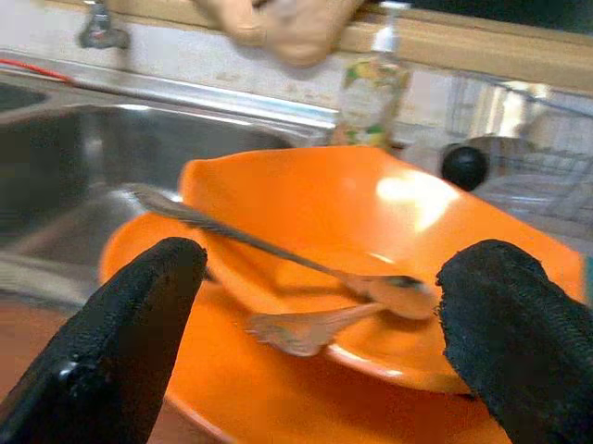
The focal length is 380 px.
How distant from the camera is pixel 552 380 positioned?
63 mm

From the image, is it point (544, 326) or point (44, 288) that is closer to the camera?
point (544, 326)

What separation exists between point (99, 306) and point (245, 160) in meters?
0.18

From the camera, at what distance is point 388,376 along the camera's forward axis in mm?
112

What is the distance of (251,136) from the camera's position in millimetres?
541

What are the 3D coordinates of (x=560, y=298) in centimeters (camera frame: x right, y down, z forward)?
(4.9, 1.5, 6.9)

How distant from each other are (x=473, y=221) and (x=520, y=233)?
0.092 ft

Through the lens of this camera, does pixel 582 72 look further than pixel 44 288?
Yes

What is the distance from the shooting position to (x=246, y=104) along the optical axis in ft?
1.97

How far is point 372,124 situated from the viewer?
1.533ft

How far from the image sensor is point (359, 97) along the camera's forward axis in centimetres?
46.6

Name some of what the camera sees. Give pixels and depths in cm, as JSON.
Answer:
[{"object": "spoon", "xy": [279, 254], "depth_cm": 20.2}]

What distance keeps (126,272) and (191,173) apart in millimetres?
124

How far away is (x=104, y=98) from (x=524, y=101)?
58.4 centimetres

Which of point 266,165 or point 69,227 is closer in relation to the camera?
point 266,165

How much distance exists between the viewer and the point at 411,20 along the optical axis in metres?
0.56

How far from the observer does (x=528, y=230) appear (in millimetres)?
216

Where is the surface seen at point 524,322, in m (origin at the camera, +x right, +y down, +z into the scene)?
(0.043, 0.020, 0.069)
